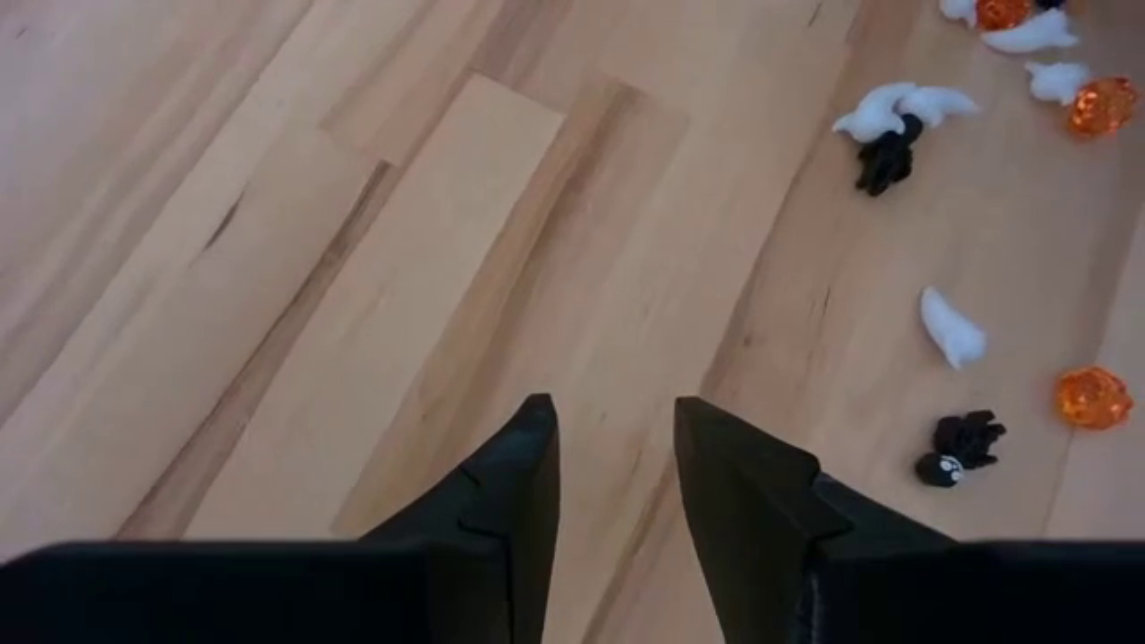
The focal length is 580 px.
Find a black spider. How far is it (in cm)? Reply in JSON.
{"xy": [884, 154], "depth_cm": 22.7}
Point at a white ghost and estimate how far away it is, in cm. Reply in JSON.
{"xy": [959, 338], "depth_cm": 21.6}
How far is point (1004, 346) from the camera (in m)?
0.225
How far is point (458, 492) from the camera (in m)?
0.069
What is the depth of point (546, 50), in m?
0.237
